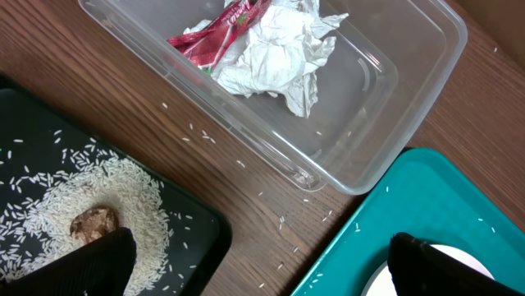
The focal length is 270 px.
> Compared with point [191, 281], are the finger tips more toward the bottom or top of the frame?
top
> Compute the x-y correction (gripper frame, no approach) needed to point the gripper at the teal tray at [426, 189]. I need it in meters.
right by 0.195, down by 0.111
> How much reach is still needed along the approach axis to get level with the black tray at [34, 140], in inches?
6.1
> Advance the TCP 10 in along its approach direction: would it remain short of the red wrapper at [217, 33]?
no
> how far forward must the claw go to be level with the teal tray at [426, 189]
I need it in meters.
0.193
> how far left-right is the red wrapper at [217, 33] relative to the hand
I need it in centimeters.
left by 4.1
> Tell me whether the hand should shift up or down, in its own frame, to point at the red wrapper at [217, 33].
up
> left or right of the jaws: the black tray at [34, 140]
left
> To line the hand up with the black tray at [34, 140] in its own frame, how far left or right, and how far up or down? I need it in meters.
left by 0.215, down by 0.030
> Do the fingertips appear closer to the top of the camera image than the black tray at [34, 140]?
no
